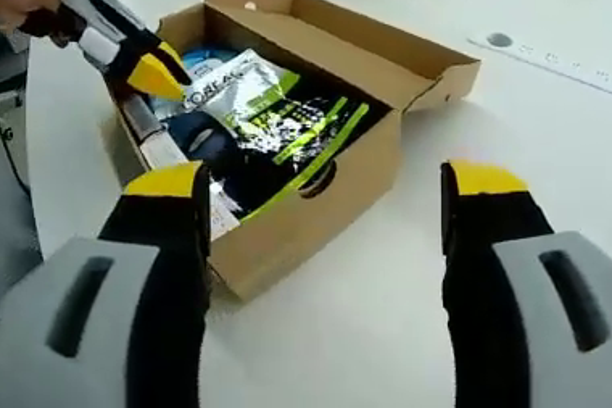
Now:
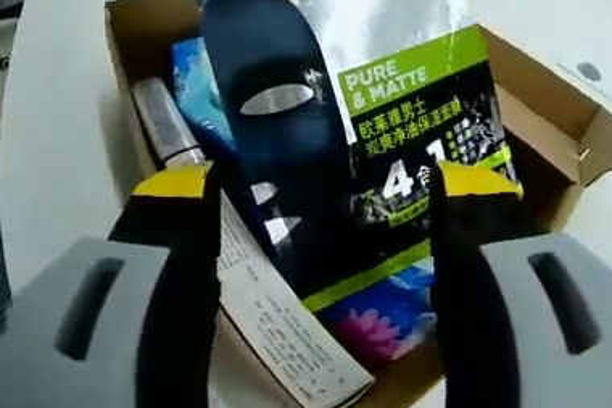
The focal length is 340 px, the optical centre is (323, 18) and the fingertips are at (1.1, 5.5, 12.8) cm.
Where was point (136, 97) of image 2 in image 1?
[123, 109]
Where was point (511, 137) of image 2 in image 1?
[352, 89]
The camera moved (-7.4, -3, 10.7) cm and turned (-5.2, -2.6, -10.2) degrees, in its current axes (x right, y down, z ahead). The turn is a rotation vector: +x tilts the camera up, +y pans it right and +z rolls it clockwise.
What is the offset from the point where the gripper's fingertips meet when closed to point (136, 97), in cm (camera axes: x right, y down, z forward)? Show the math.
Same point in image 1: (123, 109)
Lens distortion: significant, but it mostly cancels in the depth
Without the rotation = (123, 109) rotated by (5.2, 2.6, 10.2) degrees = (136, 41)
Disparity in y = 41 - 97 = -56 px
Pixels from centre = 41 - 18 = 23 px
Depth = (focal length * move down - pixels from centre * move ahead) / disparity = (340 * (-3) - 23 * 10.7) / (-56) = (-1020 - 246.1) / (-56) = -1266.1 / (-56) = 22.6 cm
Right of the camera ≈ -14.2 cm
Down from the camera ≈ 6.0 cm
Offset = (right, down, depth) - fingertips = (-14.2, 6.0, 22.6) - (1.1, 5.5, 12.8) = (-15.3, 0.5, 9.8) cm
Between the fingers? no
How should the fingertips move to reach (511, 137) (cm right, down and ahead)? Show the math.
Same point in image 1: (352, 89)
Lens distortion: too large to triangulate
Depth ≈ 14.7 cm
Right of the camera ≈ 9.6 cm
Down from the camera ≈ 6.1 cm
Offset = (right, down, depth) - fingertips = (9.6, 6.1, 14.7) - (1.1, 5.5, 12.8) = (8.5, 0.6, 1.9) cm
Between the fingers? no
